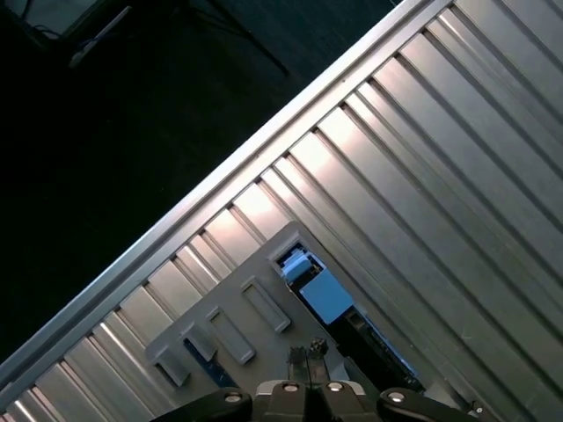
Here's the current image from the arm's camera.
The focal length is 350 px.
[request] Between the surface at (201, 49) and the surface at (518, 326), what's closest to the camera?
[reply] The surface at (518, 326)
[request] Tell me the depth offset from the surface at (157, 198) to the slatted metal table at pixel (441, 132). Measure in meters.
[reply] -0.811 m
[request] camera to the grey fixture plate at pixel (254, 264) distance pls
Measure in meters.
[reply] 0.350 m
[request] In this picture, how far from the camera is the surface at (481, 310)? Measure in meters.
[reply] 0.354 m
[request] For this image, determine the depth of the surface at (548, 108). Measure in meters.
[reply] 0.359 m
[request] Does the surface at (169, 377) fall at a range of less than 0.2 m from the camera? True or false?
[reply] False
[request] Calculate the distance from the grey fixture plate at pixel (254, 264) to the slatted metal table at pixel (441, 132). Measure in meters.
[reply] 0.237 m
